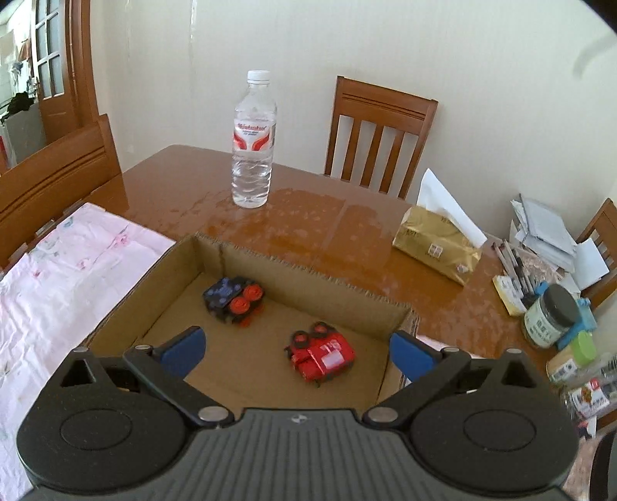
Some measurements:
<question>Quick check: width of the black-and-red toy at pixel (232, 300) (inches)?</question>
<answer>2.4</answer>
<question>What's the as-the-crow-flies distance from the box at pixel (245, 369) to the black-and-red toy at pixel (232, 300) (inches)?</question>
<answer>2.8</answer>
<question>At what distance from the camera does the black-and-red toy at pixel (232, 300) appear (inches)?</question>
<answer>11.1</answer>
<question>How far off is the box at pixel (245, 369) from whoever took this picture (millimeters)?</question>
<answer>259</answer>
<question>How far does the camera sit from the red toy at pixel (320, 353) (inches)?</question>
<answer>9.7</answer>
